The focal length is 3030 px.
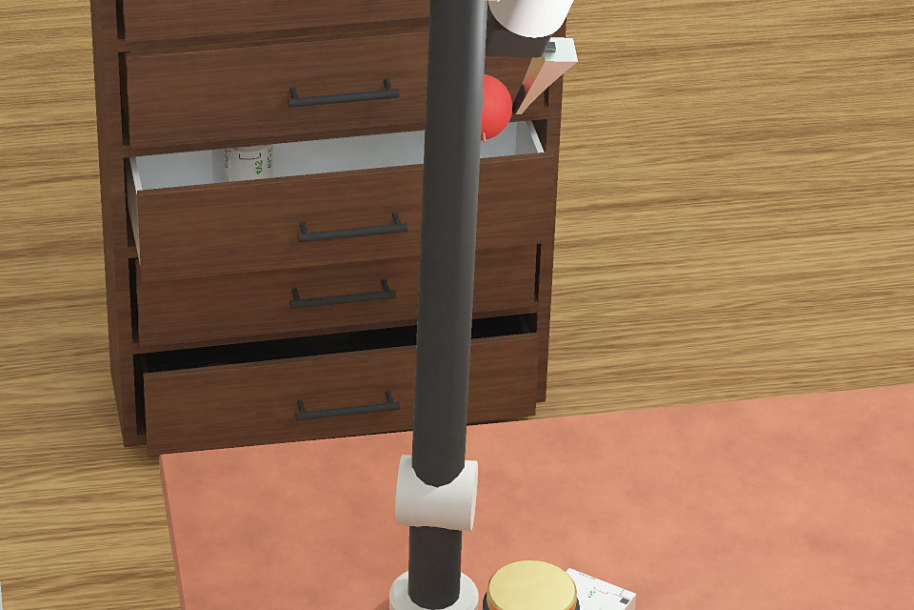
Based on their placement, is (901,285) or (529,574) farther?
(901,285)

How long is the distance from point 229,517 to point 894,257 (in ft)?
5.89

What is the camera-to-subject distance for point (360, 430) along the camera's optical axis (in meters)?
4.08

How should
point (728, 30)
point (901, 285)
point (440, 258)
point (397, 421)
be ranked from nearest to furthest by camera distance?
point (440, 258)
point (397, 421)
point (901, 285)
point (728, 30)

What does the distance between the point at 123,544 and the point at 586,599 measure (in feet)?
4.10

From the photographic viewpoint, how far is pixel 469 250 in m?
2.60

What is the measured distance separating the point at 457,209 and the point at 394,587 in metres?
0.42

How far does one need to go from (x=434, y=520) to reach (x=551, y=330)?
5.328 feet

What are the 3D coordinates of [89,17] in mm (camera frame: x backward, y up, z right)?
(-4965, 470, -603)

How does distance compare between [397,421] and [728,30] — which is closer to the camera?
[397,421]

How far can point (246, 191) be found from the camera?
377.6 centimetres

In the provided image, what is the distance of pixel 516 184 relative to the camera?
3853 millimetres

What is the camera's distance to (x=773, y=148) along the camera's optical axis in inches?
185.30

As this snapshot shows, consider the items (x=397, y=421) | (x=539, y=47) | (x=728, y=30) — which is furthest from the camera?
(x=728, y=30)

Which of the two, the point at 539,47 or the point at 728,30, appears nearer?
the point at 539,47

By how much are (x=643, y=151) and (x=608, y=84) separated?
19.5 cm

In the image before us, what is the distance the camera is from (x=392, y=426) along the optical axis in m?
4.09

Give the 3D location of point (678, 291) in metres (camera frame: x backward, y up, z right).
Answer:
(-4.401, 0.020, 0.322)

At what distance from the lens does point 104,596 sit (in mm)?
3848

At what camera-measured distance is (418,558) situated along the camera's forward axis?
2751 millimetres

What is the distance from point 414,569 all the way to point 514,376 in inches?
52.44

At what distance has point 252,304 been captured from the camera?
3971 millimetres

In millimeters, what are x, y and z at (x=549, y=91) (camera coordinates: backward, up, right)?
(-3879, 274, 119)
